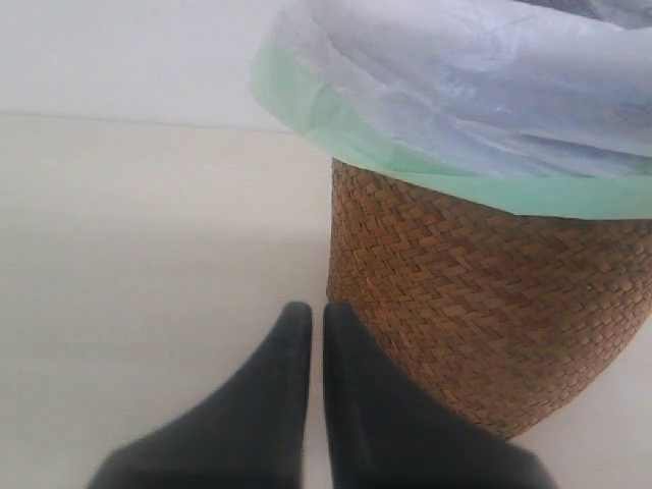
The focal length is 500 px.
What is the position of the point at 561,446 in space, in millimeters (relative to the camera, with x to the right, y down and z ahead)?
(140, 133, 299)

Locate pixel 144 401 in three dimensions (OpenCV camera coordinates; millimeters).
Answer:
(-110, 110, 310)

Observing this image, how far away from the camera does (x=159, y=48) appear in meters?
0.584

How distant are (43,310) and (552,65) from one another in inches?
14.46

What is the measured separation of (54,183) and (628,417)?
1.742 feet

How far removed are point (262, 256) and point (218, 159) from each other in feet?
0.621

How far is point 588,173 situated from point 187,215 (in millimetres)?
380

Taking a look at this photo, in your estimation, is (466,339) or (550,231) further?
(466,339)

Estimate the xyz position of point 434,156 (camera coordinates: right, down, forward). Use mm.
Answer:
(43, -25, 195)

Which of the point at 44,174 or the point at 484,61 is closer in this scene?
the point at 484,61

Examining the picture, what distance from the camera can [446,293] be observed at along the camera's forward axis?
0.802 ft

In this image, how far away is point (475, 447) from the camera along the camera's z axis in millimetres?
59

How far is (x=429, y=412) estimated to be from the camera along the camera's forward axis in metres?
0.070

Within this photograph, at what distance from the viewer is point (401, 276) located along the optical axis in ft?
0.857

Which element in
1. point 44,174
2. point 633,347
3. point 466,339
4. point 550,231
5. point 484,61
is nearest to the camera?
point 484,61

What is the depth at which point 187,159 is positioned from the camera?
1.885ft

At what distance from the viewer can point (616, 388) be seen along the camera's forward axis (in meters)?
0.339

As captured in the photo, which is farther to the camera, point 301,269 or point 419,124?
point 301,269

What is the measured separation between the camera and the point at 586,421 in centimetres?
31.5

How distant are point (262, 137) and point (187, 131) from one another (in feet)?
0.306

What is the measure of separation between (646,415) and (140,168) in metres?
0.500

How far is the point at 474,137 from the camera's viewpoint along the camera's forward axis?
7.04 inches

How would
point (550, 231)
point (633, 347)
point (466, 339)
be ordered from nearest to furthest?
point (550, 231), point (466, 339), point (633, 347)
